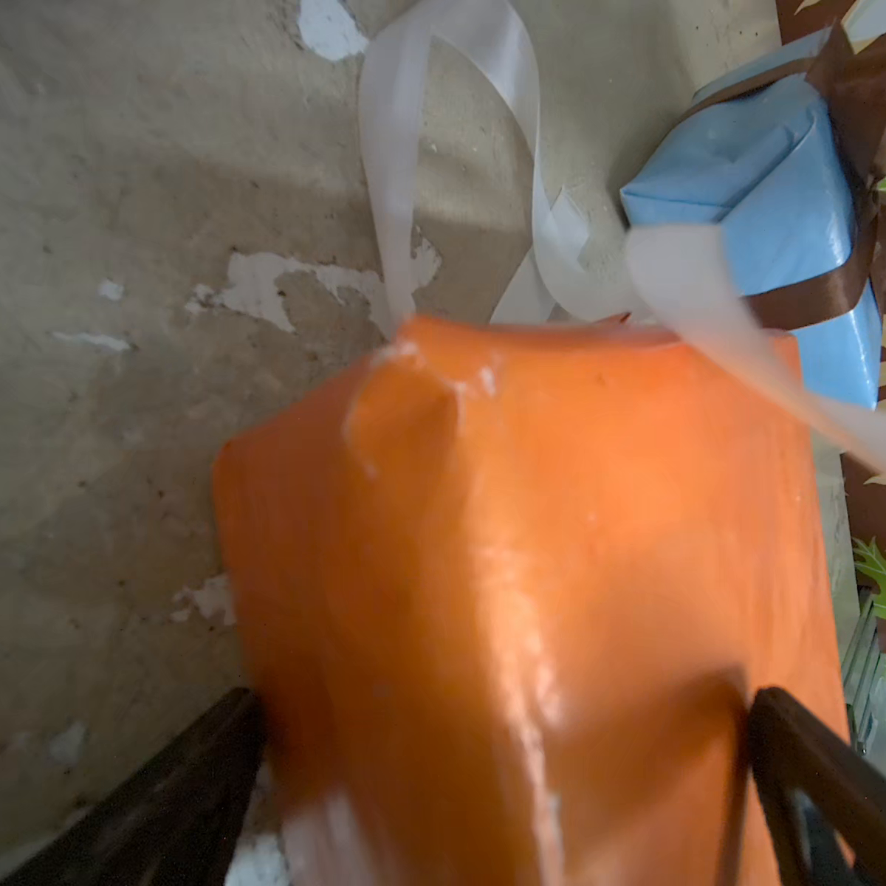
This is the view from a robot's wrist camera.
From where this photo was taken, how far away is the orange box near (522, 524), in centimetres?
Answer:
The orange box is at a depth of 5.5cm.
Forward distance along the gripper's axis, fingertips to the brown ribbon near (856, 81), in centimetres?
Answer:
The remaining forward travel before the fingers are even with the brown ribbon near (856, 81) is 15.5cm.
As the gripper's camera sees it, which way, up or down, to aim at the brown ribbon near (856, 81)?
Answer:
Going by the hand-eye camera, the hand must shift toward the brown ribbon near (856, 81) up.
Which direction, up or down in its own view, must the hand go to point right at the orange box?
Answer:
To face the orange box head-on, the arm should shift in its camera frame up.
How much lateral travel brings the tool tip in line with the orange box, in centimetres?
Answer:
The sideways correction needed to align the end effector with the orange box is 0.1cm right.
